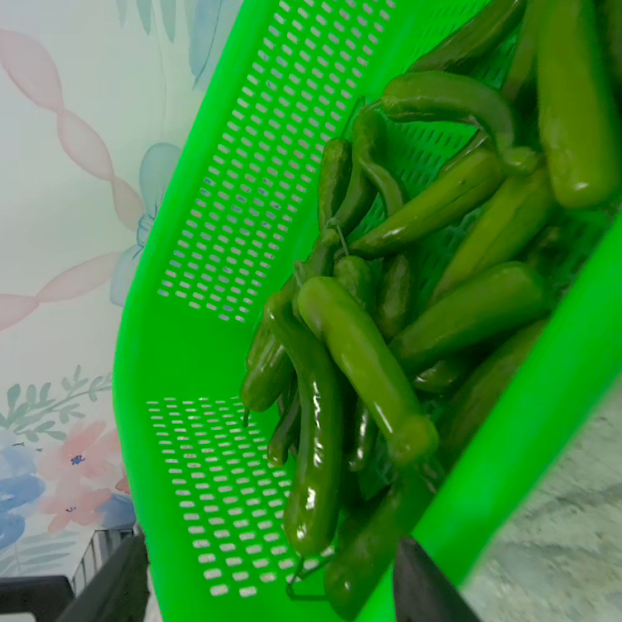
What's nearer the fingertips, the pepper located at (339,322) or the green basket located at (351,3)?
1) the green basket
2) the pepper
2) the pepper
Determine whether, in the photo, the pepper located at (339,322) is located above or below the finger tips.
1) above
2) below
1) above
